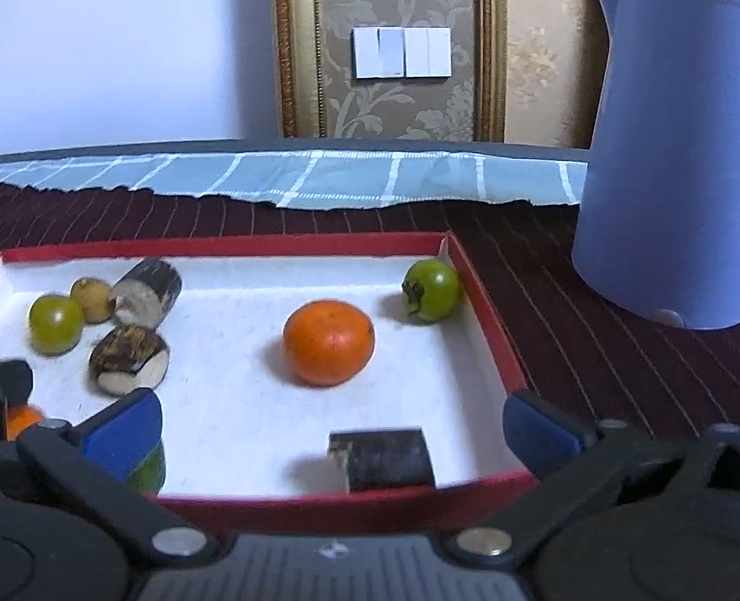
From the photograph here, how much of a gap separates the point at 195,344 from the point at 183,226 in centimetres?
17.0

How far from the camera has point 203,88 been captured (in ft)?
2.855

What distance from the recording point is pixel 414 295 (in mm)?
273

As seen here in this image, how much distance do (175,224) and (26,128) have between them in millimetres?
730

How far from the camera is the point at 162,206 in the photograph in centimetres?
44.7

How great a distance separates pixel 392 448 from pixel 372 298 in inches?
5.84

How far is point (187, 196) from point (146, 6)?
0.586 metres

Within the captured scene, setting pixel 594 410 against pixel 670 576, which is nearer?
pixel 670 576

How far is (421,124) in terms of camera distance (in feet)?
2.901

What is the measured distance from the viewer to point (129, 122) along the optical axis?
0.875 meters

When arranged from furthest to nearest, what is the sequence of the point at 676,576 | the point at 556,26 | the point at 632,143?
the point at 556,26 → the point at 632,143 → the point at 676,576

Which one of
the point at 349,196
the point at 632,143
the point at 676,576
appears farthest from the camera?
the point at 349,196

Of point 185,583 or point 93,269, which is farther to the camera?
point 93,269

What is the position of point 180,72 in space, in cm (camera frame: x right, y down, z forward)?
(-34.6, -41.7, 84.8)

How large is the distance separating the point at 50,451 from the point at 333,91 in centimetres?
84.3

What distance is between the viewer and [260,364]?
256 millimetres

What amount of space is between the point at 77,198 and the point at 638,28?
1.711 feet

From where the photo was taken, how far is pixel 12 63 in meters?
0.764

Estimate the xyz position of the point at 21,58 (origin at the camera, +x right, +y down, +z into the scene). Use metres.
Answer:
(-0.673, -0.464, 0.764)

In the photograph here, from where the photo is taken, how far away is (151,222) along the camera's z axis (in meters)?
0.414

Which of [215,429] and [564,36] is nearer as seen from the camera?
[215,429]

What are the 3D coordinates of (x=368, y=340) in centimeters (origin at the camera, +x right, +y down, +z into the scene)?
(-0.1, 1.8, 23.8)

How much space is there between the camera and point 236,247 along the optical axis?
0.309 m
